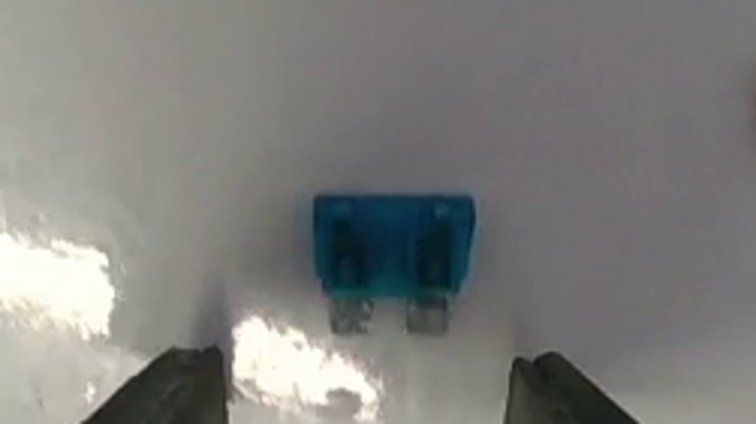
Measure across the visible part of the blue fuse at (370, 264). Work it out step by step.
Physical size ≈ 1.9 cm
Endpoints: (314, 264), (468, 264)
Size in pixels = 468 - 314 = 154 px
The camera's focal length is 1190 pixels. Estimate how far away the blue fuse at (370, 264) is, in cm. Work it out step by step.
Distance = focal length · physical size / size in pixels = 1190 · 1.9 / 154 = 14.7 cm
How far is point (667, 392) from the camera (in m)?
0.16
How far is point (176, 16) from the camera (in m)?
0.13
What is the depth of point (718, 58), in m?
0.14
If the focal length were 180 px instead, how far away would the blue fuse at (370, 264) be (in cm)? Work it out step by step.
Distance = focal length · physical size / size in pixels = 180 · 1.9 / 154 = 2.2 cm
